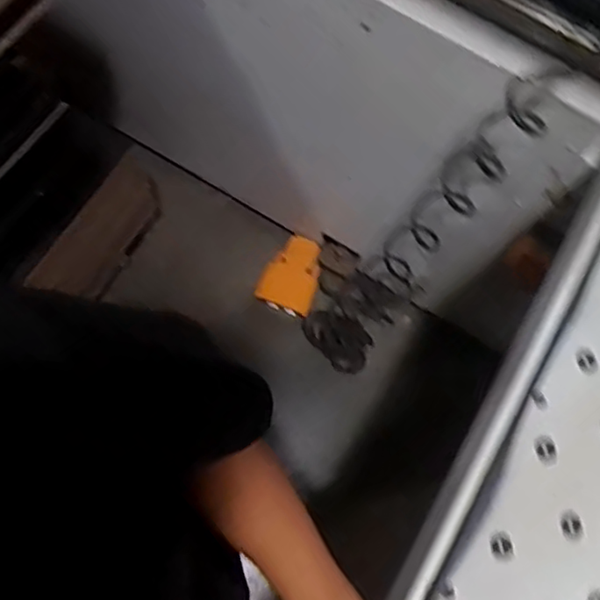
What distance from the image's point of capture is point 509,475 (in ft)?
1.89

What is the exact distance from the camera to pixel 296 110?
124.1 cm

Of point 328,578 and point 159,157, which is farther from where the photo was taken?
point 159,157

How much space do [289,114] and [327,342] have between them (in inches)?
20.63

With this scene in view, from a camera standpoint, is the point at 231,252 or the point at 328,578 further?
the point at 231,252

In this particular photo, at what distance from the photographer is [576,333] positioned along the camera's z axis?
61.9cm

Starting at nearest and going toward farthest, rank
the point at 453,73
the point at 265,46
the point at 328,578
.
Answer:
the point at 328,578, the point at 453,73, the point at 265,46

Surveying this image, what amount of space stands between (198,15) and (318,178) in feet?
1.43

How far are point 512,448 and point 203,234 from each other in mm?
1170

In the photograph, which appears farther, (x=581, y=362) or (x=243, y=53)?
(x=243, y=53)

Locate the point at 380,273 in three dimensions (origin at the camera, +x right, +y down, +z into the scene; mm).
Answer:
(175, -58, 1356)

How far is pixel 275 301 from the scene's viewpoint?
4.725 feet

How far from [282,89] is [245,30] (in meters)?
0.15

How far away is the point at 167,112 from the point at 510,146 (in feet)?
2.31

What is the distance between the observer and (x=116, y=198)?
3.836 ft

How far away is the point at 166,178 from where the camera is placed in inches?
56.12

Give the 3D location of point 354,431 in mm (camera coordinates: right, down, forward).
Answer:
(134, 321, 1520)

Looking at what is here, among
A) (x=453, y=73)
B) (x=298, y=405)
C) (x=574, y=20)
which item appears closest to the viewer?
(x=574, y=20)

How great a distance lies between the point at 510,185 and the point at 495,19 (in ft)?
0.95

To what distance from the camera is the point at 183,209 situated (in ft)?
5.02

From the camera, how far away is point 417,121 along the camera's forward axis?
3.608ft

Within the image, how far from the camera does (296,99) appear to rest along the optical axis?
1.21 m

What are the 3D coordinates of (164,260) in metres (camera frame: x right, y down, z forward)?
(-0.360, -0.104, 1.650)
